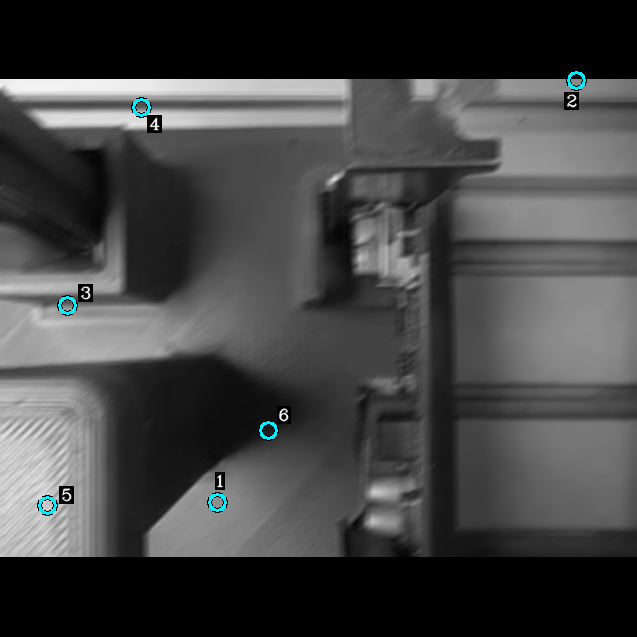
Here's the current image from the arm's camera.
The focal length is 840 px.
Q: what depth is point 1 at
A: Approx. 22.4 centimetres.
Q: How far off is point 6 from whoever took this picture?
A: Approx. 22.5 centimetres.
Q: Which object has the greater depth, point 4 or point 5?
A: Point 4.
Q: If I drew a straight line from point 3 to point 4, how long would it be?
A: Approx. 6.0 centimetres.
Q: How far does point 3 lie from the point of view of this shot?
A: Approx. 22.8 centimetres.
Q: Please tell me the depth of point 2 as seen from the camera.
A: Approx. 23.4 centimetres.
